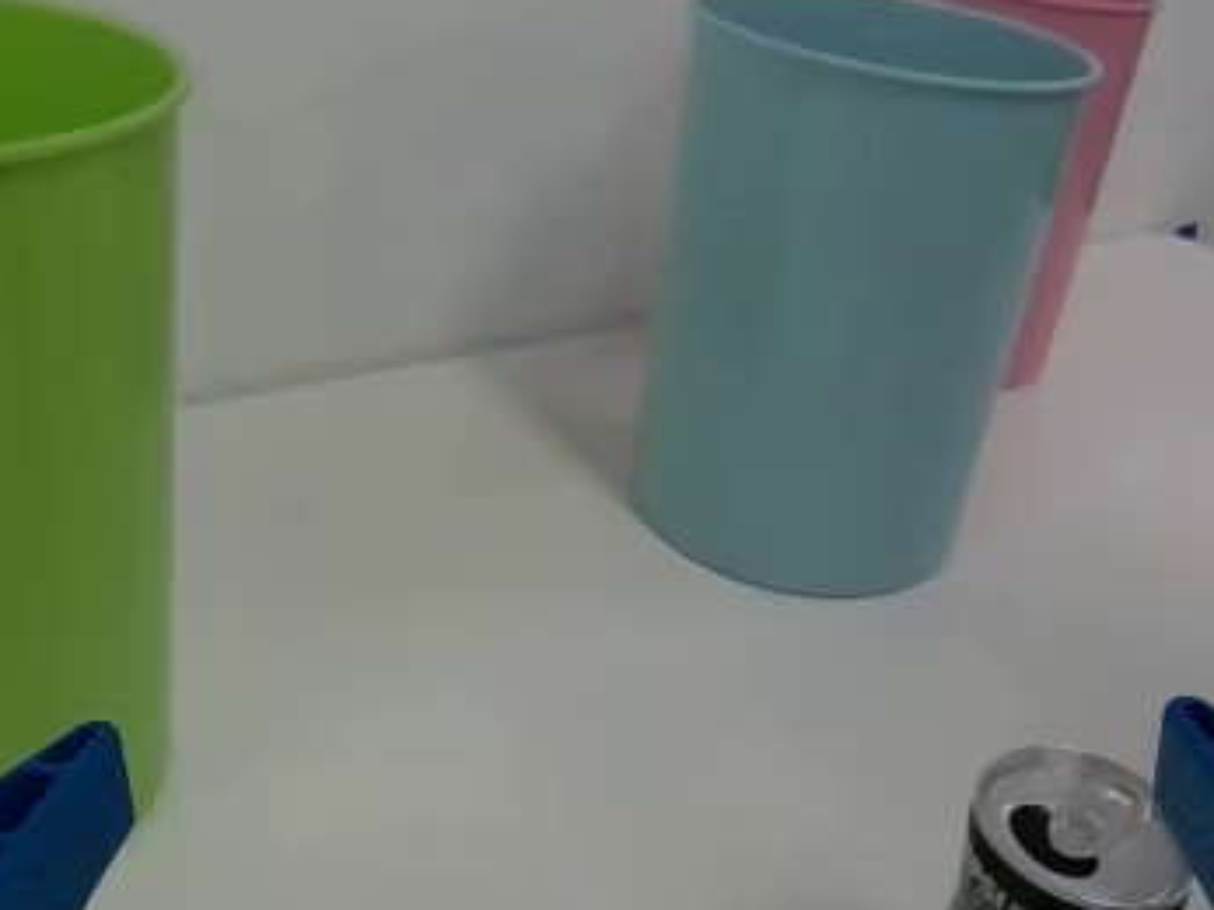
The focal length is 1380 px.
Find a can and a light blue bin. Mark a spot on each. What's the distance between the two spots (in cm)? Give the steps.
Can: at (1065, 897), depth ≈ 30.3 cm
Light blue bin: at (855, 236), depth ≈ 50.4 cm
Gap across the image ≈ 16.6 cm
Depth gap = 50.4 − 30.3 = 20.1 cm
Total distance = √(gap across the image² + depth gap²) = √(16.6² + 20.1²) = 26.1 cm
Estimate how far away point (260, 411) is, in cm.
65.2
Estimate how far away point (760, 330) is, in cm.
53.2
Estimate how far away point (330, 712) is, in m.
0.474
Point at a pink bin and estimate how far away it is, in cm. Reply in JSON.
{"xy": [1096, 12], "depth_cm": 68.5}
